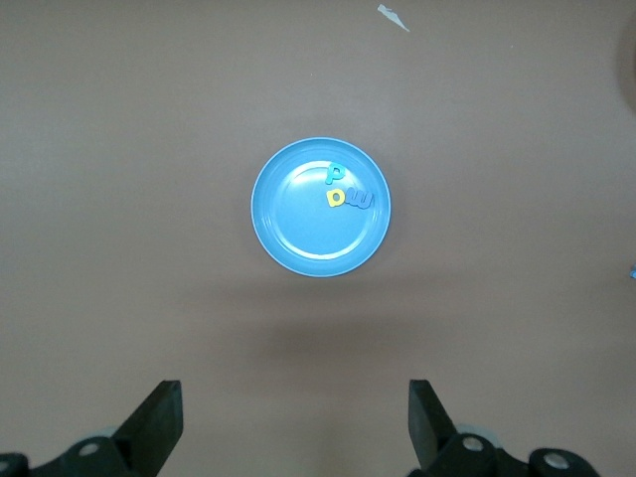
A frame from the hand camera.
viewer distance to the surface at column 616, row 361: 58.5 centimeters
the surface at column 118, row 421 → the surface at column 497, row 419 length: 60.6 centimeters
distance camera to the surface at column 118, row 421: 61.9 centimeters
the surface at column 202, row 421 depth estimate: 61.5 centimeters
distance from camera to the surface at column 356, row 358: 59.4 centimeters
measured depth of the surface at column 253, row 359: 59.9 centimeters
distance from camera to the surface at column 39, row 344: 60.7 centimeters
